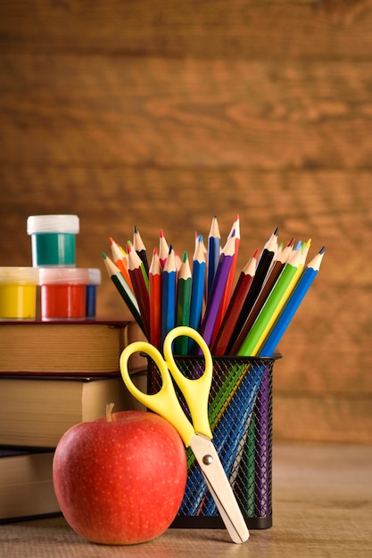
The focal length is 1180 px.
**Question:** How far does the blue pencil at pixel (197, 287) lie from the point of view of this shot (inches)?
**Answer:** 27.7

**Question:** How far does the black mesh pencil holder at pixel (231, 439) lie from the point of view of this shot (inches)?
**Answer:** 27.4

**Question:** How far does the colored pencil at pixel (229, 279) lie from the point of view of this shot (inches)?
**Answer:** 28.0

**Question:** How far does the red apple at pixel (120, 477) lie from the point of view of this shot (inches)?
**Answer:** 25.5

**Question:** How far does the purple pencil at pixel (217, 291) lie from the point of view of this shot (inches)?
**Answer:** 27.7

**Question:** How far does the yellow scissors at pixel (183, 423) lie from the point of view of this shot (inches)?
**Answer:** 26.7

